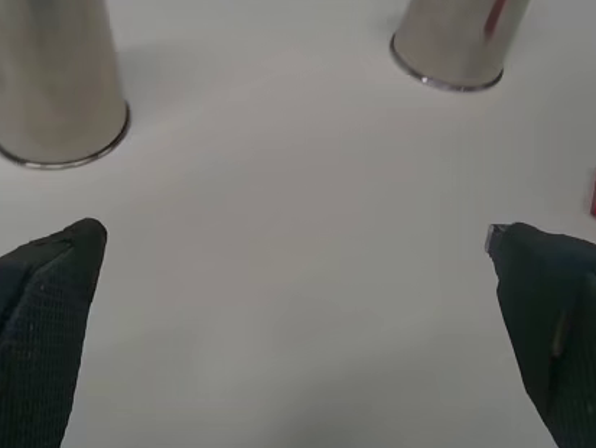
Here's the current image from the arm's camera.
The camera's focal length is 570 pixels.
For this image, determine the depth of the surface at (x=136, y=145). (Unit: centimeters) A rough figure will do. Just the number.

22

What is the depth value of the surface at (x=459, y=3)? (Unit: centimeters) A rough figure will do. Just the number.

25

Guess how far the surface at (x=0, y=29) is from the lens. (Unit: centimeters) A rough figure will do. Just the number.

17

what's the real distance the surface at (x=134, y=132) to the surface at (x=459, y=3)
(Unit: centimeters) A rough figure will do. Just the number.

15

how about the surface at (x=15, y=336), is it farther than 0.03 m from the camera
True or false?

true

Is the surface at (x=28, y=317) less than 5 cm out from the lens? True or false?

false

